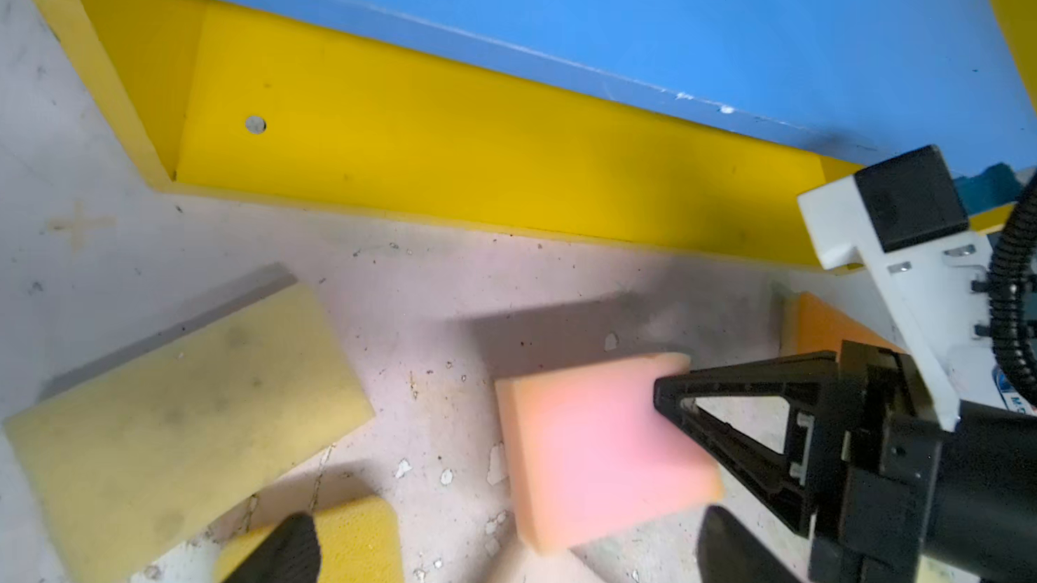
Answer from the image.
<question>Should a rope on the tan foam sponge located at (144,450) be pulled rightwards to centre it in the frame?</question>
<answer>Yes.</answer>
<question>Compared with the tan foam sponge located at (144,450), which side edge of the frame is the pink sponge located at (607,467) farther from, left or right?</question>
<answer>Left.</answer>
